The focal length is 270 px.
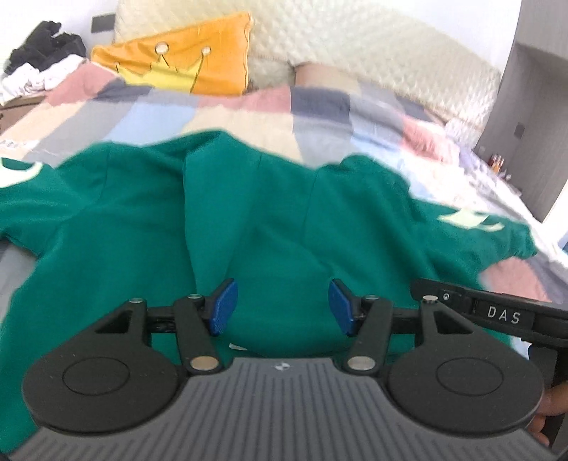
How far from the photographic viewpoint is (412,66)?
85.7 centimetres

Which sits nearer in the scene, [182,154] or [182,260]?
[182,260]

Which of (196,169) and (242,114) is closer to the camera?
(196,169)

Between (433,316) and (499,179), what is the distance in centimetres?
107.5

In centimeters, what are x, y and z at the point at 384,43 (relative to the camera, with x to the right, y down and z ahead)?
(39.4, -70.7, 81.5)

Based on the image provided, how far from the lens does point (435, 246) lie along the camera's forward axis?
0.316 metres

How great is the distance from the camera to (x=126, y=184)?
11.19 inches

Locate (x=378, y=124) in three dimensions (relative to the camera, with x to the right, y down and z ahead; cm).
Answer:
(26.5, -28.0, 68.1)

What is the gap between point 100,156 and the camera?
0.290 m

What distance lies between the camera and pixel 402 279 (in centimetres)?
26.0

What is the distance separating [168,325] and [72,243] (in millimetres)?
179

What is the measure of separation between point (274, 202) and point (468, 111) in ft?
3.968

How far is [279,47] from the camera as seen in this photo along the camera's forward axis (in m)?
0.821

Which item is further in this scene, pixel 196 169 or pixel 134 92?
pixel 134 92

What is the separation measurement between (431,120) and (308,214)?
88.0 cm

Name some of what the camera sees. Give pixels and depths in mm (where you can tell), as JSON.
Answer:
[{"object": "large green sweatshirt", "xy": [249, 213], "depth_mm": 249}, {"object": "cream padded headboard", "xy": [355, 43], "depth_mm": 819}, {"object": "patchwork quilt", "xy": [249, 114], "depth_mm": 589}, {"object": "grey wardrobe", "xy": [525, 124]}, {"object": "orange crown cushion", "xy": [178, 60], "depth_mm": 684}]

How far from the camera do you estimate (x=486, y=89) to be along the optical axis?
0.886 metres

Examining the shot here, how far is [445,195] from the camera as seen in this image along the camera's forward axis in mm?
575
